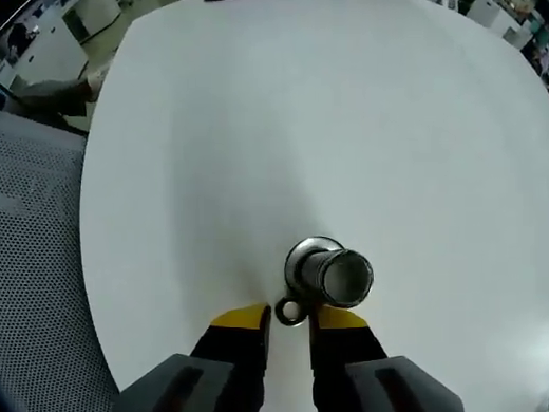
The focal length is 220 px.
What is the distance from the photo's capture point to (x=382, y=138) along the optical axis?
15.0cm

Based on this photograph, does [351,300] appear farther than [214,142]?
No

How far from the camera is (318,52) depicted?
0.174 m

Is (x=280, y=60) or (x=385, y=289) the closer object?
(x=385, y=289)

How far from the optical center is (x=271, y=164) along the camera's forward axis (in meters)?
0.146

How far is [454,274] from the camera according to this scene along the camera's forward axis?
12.4 cm

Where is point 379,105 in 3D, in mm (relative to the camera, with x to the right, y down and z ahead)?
(87, -84, 158)

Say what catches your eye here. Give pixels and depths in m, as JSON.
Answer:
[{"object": "stud", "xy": [332, 276], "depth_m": 0.064}, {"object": "washer", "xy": [289, 312], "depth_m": 0.122}]

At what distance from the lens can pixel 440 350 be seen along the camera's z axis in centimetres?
10.9

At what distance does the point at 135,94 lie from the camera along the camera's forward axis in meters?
0.170

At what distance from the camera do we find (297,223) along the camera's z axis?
0.447 feet

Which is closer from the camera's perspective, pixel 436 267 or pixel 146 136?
pixel 436 267

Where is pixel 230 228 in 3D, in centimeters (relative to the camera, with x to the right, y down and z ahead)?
(-2.7, 1.4, 13.6)

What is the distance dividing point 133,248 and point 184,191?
0.056m

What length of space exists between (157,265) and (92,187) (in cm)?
10.0

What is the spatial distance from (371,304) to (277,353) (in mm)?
66

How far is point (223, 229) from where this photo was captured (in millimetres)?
136

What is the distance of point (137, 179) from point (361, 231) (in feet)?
0.538
